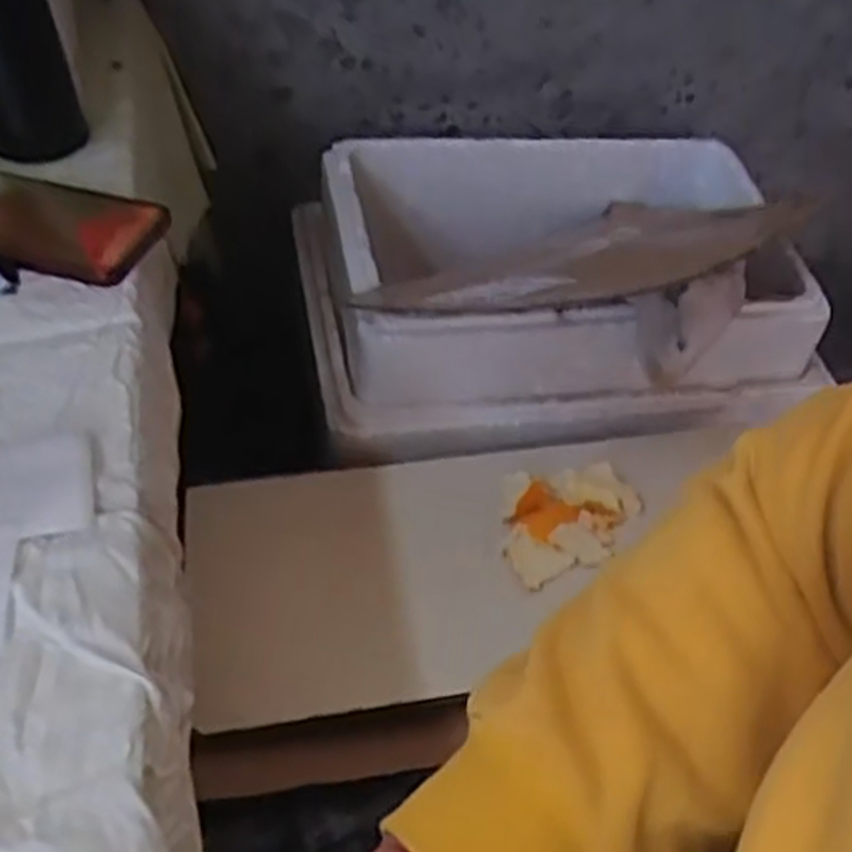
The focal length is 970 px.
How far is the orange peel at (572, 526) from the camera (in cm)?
77.7
